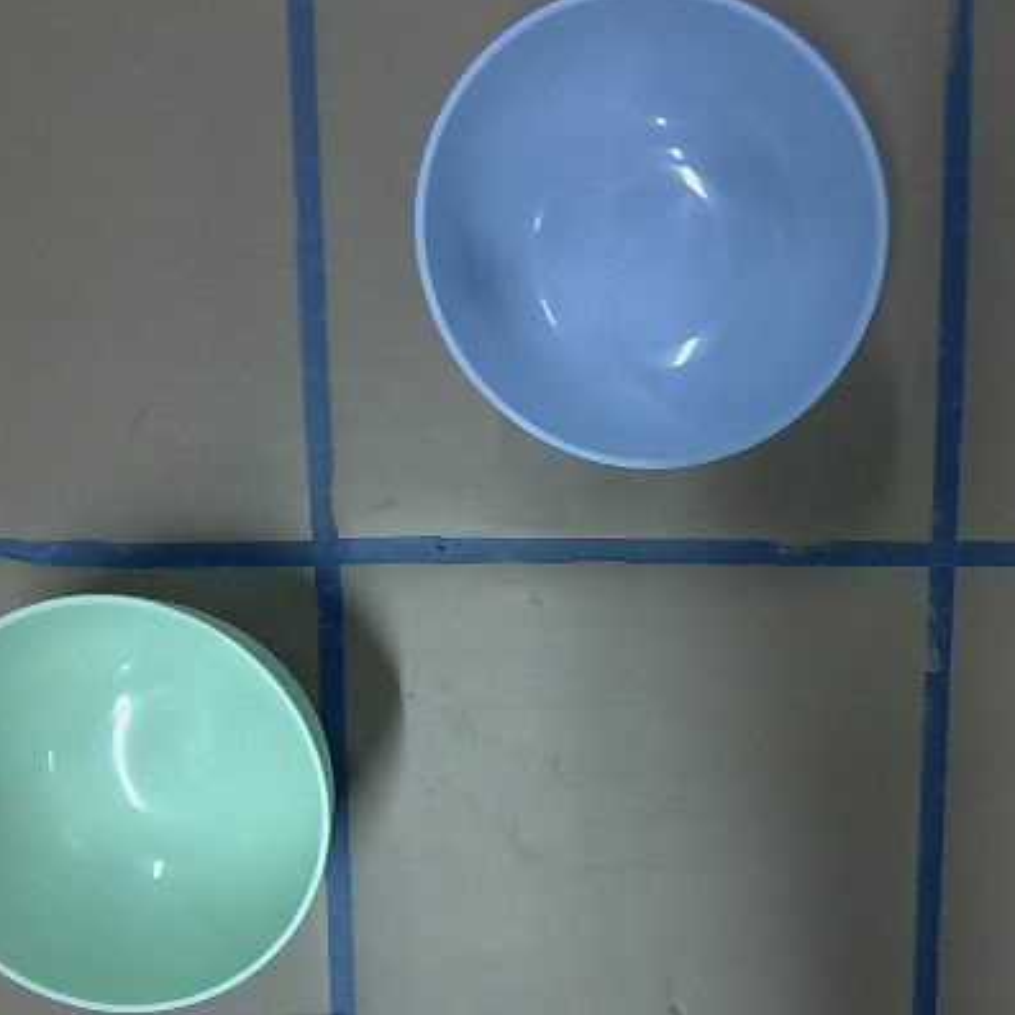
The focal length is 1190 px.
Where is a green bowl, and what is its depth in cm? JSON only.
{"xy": [119, 767], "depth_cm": 47.2}
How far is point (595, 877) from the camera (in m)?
0.485
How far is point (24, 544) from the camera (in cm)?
46.9
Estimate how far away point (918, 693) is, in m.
0.471
